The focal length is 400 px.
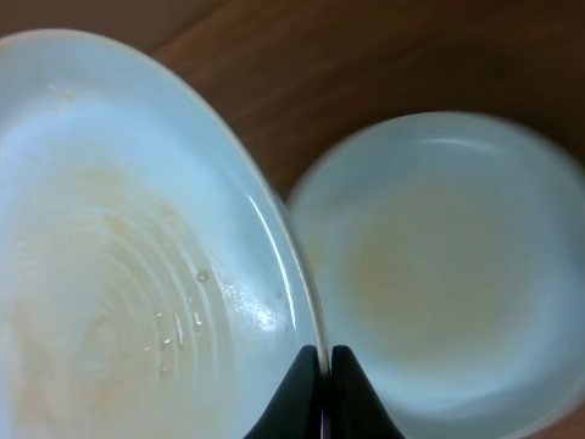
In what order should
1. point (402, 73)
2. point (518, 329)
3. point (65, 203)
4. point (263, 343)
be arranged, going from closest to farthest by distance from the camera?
point (263, 343), point (65, 203), point (518, 329), point (402, 73)

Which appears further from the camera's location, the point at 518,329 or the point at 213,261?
the point at 518,329

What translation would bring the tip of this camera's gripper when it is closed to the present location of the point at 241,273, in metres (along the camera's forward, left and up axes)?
(0.014, 0.021, 0.020)

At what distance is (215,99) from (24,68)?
17.7 centimetres

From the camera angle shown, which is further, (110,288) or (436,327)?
(436,327)

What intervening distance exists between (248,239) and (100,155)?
52 mm

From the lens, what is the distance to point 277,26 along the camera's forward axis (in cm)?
27.6

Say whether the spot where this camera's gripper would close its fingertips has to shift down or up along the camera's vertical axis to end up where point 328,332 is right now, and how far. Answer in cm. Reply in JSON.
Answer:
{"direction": "down", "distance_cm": 3.6}

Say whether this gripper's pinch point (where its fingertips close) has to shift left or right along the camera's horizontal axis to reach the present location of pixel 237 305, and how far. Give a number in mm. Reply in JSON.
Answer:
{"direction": "left", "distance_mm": 23}

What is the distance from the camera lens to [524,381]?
20.5 cm

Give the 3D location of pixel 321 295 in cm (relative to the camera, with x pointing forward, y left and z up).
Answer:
(25.2, -1.9, -4.8)

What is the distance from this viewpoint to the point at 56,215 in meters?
0.13

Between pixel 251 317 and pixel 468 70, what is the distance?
8.08 inches

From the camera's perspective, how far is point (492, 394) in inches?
8.29

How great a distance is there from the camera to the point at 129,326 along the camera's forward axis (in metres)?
0.12

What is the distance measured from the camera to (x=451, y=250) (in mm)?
226

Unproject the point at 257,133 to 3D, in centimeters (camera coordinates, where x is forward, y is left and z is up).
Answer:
(27.6, 2.3, 5.9)

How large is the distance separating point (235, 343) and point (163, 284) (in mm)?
27

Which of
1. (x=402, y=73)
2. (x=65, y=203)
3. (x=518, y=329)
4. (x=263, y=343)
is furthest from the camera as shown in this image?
(x=402, y=73)

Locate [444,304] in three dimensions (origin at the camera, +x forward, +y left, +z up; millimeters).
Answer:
(225, -89, -50)

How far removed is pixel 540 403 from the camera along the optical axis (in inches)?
8.03

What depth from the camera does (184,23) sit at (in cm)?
29.2

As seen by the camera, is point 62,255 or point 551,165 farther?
point 551,165

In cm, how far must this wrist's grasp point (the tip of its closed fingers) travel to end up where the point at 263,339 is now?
1.9

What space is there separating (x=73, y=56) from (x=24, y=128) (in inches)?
1.20

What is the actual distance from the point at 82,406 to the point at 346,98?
0.696ft

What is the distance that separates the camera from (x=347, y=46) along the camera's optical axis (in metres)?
0.26
